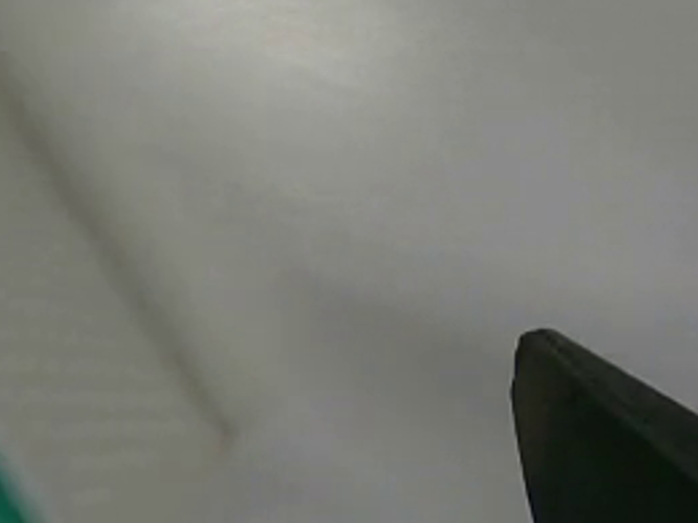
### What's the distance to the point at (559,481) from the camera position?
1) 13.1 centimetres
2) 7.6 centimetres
1

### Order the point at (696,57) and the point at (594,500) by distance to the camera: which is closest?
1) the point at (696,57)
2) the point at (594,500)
2

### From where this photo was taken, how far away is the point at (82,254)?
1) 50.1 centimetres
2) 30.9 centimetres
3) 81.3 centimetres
2

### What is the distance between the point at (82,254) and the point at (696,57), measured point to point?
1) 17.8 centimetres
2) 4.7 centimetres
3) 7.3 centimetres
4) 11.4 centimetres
1

